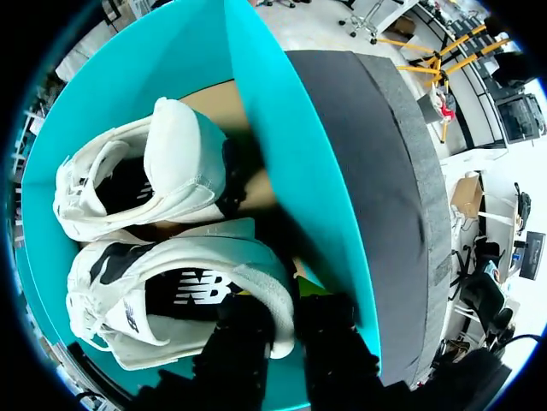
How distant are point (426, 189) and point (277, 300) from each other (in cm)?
29.0

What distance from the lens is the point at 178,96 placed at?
155mm

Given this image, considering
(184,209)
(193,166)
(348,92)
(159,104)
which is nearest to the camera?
(159,104)

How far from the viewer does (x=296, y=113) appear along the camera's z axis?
65 mm

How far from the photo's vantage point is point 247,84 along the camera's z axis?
119mm

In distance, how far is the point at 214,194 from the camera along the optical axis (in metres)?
0.11

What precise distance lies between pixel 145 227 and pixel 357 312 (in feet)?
0.74

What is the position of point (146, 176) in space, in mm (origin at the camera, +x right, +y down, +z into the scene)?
(-129, -31, 126)

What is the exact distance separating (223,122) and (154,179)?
139mm

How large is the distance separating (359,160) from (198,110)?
0.21m

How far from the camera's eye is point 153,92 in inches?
4.90

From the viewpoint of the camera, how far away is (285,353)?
7.7 cm

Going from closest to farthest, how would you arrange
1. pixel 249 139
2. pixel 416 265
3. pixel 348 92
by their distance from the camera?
1. pixel 249 139
2. pixel 348 92
3. pixel 416 265

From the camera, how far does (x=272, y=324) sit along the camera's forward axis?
77mm

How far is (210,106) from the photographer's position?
0.17 m

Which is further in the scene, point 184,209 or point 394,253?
point 394,253

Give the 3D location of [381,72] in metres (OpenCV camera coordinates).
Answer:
(0.167, -0.244, 0.214)

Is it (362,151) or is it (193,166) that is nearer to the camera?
(193,166)

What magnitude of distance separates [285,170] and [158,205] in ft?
0.27

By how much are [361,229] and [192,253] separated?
192 mm

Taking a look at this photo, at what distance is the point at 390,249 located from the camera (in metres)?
0.22

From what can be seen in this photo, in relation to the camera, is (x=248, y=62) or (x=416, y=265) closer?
(x=248, y=62)

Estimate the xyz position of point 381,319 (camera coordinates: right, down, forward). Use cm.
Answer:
(15.4, 17.8, 22.4)
